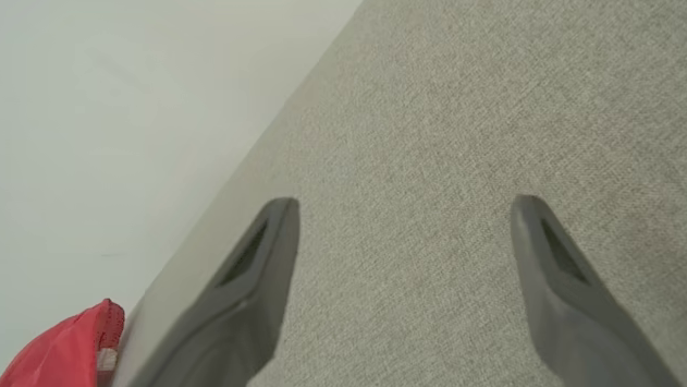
depth from camera for the spot at [536, 120]
Answer in centimeters. Leave out the unit.
Answer:
17.4
The spot at [333, 370] or the spot at [477, 188]: which one is nearer the camera?
Answer:
spot at [477, 188]
Compared with the spot at [400, 271], is the spot at [593, 104] closer to the camera? True or false?
Answer:
true
Depth ordering question: the spot at [581, 311] in front of the spot at [489, 81] relative to the camera? True or false?
Answer:
true
